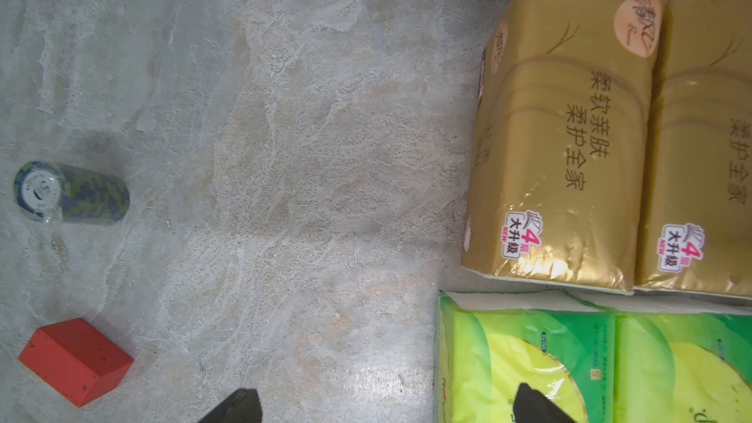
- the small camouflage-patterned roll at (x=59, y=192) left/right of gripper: left
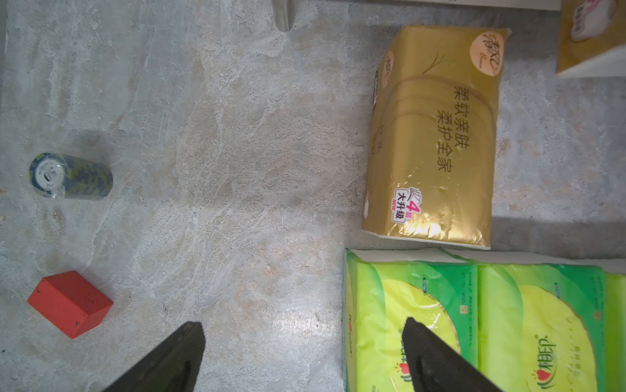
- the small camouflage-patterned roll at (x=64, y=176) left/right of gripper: left
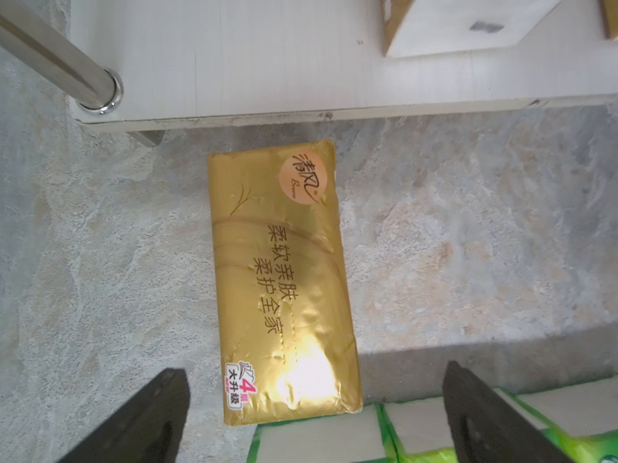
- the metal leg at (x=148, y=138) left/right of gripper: left
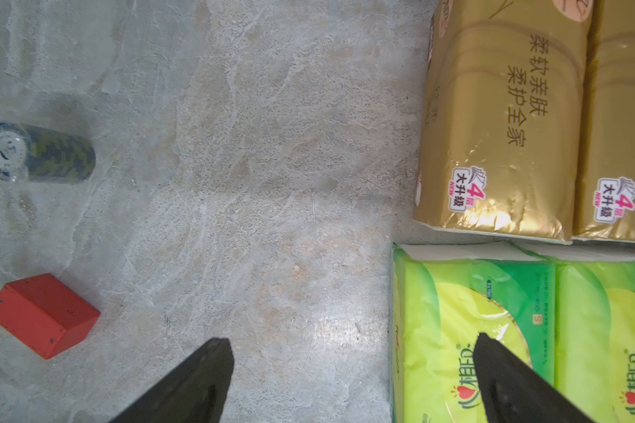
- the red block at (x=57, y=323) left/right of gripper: left
